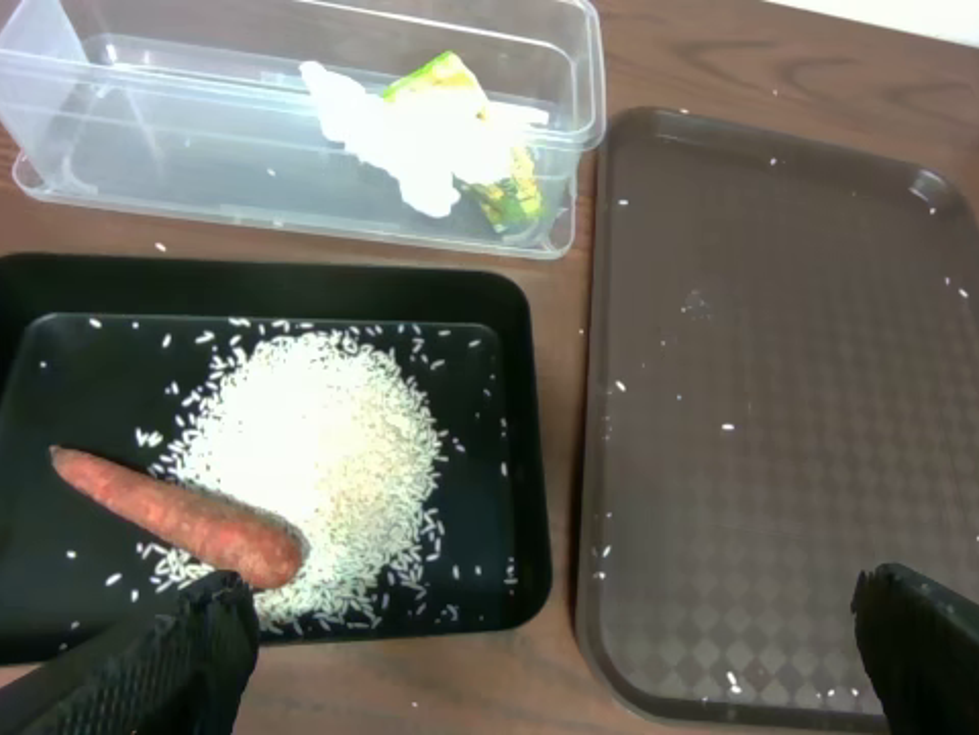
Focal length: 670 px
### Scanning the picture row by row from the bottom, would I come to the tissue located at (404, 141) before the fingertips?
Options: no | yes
no

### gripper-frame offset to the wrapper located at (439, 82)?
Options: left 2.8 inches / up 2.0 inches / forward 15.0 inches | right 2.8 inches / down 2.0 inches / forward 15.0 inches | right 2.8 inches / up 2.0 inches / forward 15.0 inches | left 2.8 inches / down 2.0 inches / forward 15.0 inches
left 2.8 inches / up 2.0 inches / forward 15.0 inches

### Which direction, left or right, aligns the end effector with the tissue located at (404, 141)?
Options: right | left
left

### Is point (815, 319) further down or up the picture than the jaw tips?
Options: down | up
up

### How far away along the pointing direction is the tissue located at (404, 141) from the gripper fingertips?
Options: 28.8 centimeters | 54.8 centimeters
28.8 centimeters

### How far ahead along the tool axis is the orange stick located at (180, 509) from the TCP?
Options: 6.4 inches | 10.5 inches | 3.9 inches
6.4 inches

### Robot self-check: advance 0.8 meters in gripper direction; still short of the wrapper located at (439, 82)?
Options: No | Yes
No

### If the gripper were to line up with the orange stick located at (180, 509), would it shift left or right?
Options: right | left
left

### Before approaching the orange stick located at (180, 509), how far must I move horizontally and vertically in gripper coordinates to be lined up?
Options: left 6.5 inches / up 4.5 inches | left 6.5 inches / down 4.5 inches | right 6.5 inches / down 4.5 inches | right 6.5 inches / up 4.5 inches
left 6.5 inches / down 4.5 inches

